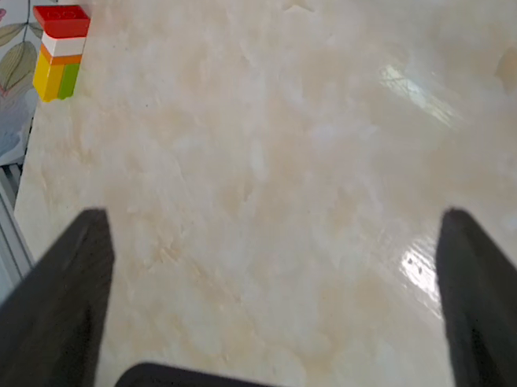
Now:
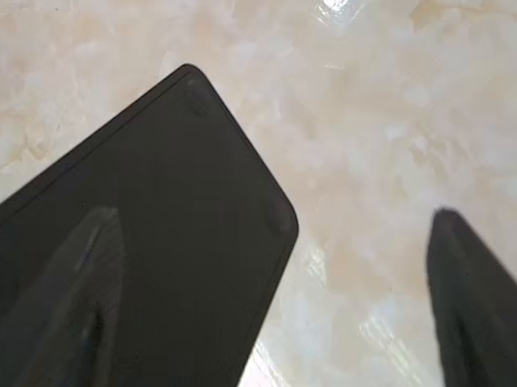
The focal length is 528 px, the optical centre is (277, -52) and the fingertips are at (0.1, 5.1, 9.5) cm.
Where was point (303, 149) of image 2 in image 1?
[413, 246]
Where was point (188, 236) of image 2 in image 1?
out of view
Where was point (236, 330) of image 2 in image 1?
out of view
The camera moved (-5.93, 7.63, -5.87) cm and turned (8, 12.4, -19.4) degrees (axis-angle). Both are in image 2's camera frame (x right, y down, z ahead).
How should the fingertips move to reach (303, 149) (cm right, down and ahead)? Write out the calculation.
Same point in image 1: (413, 246)
Lens distortion: small
With the camera's turn undone = (413, 246) rotated by (-8, -12.4, 19.4) degrees = (177, 359)
Shift in y = 359 - 149 = 210 px
Pixels from centre = 359 - (-52) = 411 px
Depth = (focal length * move down - pixels from centre * move ahead) / shift = (528 * 7.63 - 411 * (-5.87)) / 210 = (4028.64 - (-2412.57)) / 210 = 6441.21 / 210 = 30.7 cm
Right of the camera: about 1.5 cm
Down from the camera: about 10.9 cm
From the fingertips = (right, down, depth) - fingertips = (1.5, 10.9, 30.7) - (0.1, 5.1, 9.5) = (1.4, 5.8, 21.2) cm
Between the fingers? no
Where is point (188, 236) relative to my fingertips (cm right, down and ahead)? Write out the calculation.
Same point in image 1: out of view, so can't triangulate
Depth: about 14.2 cm
Right of the camera: about -2.4 cm
Down from the camera: about 7.2 cm
From the fingertips = (right, down, depth) - fingertips = (-2.4, 7.2, 14.2) - (0.1, 5.1, 9.5) = (-2.5, 2.1, 4.7) cm
Between the fingers? no
